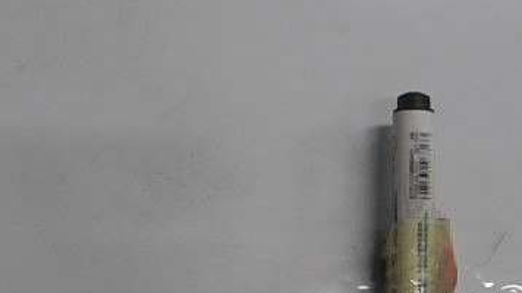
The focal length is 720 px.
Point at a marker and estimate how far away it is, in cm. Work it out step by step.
Position in the image: (420, 255)
Endpoints: (386, 250), (452, 250)
Size in pixels = 452 - 386 = 66 px
True size ~ 2.6 cm
Distance from the camera = focal length * true size / size in pixels = 720 * 2.6 / 66 = 28.4 cm
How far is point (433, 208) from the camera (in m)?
0.267
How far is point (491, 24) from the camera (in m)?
0.304
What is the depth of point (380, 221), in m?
0.290
